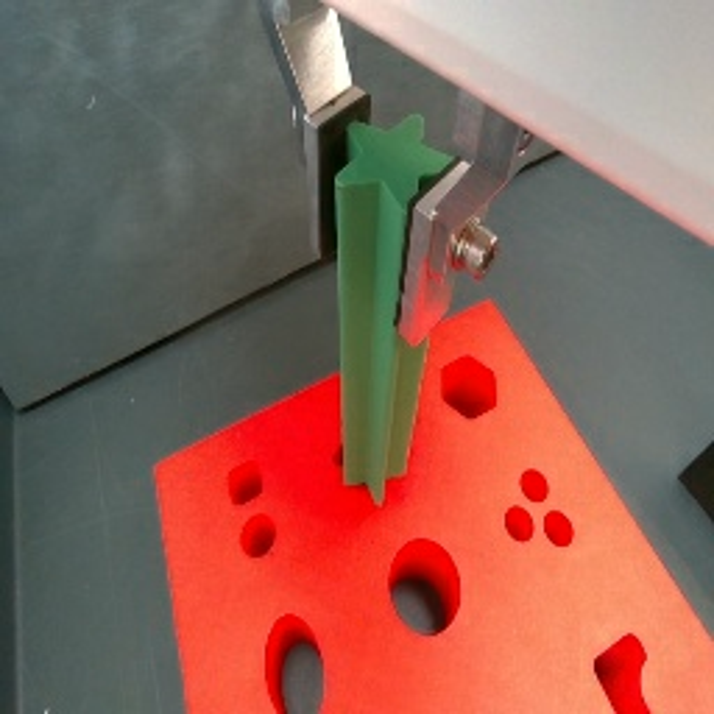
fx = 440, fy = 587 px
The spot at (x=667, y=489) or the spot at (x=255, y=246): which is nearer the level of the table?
spot at (x=667, y=489)

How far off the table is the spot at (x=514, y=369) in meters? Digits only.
0.050

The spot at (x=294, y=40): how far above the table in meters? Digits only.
0.221

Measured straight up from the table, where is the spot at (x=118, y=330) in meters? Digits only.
0.019

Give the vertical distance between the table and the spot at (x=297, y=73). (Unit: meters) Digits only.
0.216

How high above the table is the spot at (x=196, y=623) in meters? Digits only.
0.050

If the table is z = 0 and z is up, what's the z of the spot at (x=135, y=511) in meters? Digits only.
0.000

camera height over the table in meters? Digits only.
0.276

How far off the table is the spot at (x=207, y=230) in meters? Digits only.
0.045

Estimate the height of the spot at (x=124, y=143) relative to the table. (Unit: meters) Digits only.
0.095

